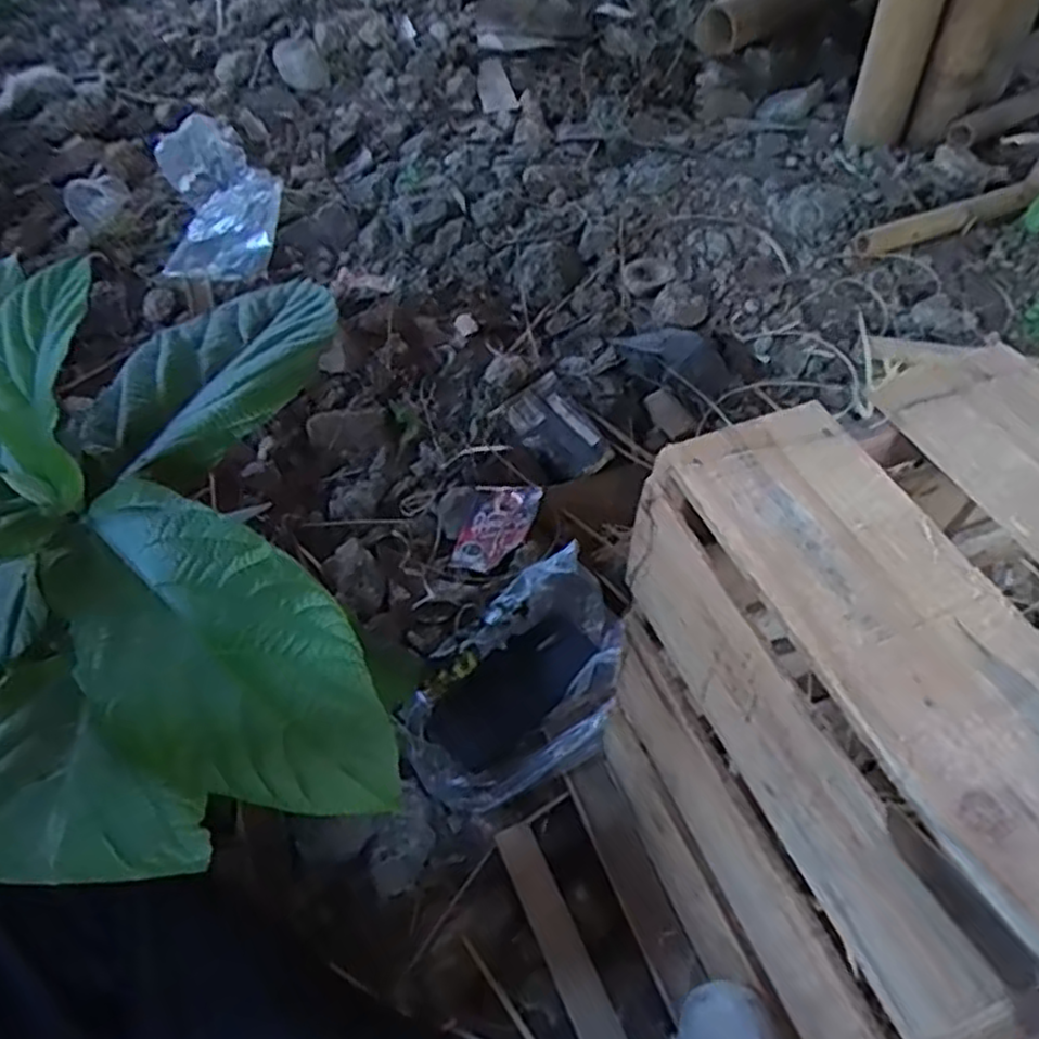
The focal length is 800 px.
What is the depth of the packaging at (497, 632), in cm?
71.3
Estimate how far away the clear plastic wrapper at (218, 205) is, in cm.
121.7
